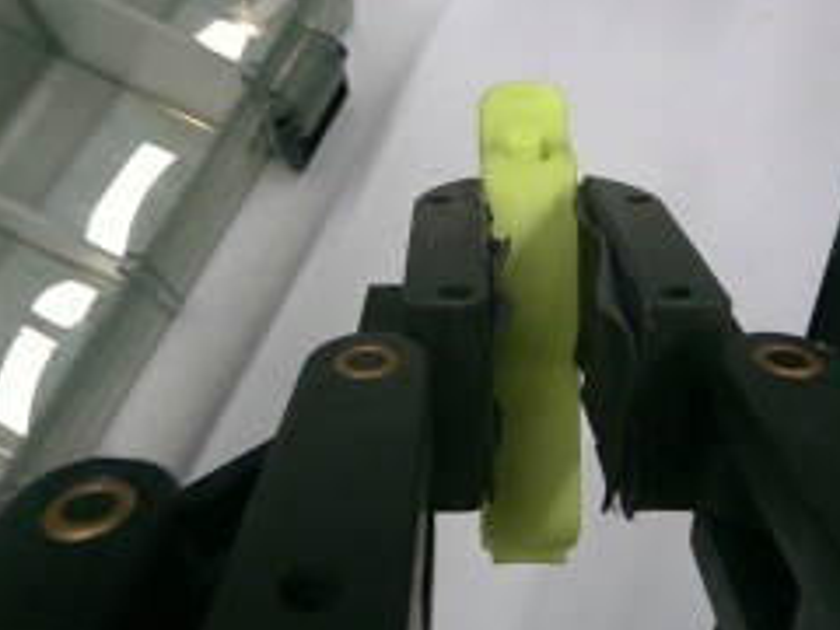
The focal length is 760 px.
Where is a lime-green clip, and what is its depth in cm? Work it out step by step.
Pixel: (526, 162)
Edge pixels: (528, 85), (532, 561)
Size in the image = sqrt((532 - 528)^2 + (561 - 85)^2) = 476 px
Actual size: about 6.2 cm
Distance = focal length * actual size / size in the image = 760 * 6.2 / 476 = 9.9 cm
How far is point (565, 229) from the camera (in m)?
0.099
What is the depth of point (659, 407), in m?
0.081
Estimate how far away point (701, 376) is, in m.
0.081
